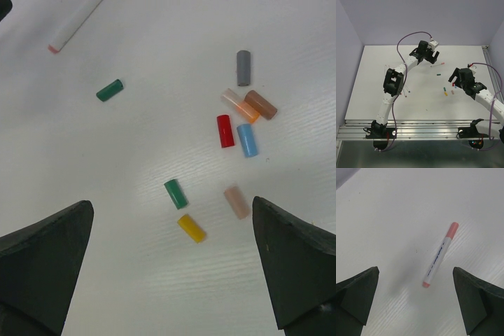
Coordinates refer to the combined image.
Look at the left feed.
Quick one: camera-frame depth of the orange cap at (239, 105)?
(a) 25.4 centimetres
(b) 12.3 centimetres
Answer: (a)
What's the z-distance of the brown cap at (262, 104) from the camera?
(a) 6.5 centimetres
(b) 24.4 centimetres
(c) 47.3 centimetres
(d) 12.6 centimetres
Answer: (b)
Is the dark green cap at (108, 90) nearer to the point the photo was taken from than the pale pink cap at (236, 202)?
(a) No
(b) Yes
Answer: (a)
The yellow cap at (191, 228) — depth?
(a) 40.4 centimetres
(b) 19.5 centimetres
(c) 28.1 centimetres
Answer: (c)
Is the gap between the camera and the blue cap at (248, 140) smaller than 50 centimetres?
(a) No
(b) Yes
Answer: (b)
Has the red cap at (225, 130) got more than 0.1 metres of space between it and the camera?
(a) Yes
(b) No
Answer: (a)
